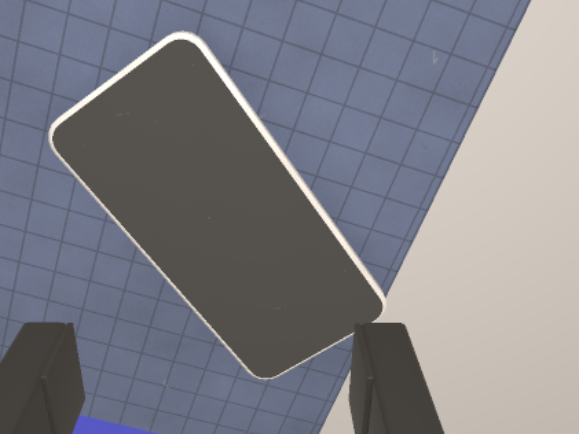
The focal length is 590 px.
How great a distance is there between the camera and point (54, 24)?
8.48 inches

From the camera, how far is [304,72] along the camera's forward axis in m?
0.229

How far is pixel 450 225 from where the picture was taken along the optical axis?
52.35 inches

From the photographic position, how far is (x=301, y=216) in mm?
245

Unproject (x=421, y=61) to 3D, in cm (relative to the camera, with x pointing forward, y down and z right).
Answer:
(23.0, -6.0, 5.1)

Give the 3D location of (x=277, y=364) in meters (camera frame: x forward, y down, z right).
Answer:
(0.276, 0.069, -0.006)

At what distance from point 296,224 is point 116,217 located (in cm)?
7.4

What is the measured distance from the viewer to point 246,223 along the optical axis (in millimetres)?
245

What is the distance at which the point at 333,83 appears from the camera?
0.759ft

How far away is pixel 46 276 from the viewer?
25.9 cm

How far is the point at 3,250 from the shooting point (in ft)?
0.829
